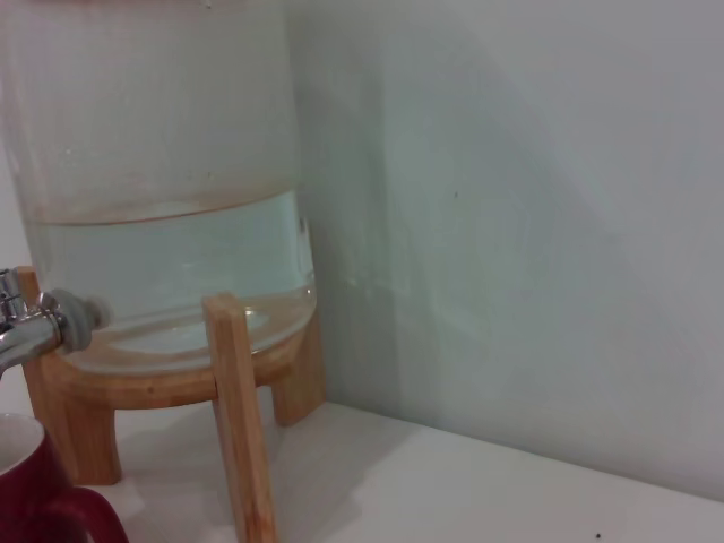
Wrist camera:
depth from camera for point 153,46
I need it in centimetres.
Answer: About 32.3 centimetres.
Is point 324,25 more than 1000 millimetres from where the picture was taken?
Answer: No.
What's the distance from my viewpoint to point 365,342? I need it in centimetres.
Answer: About 50.6 centimetres.
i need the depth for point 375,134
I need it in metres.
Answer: About 0.445 metres.
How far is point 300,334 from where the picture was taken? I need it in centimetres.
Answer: About 38.3 centimetres.
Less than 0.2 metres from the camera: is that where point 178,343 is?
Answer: No.
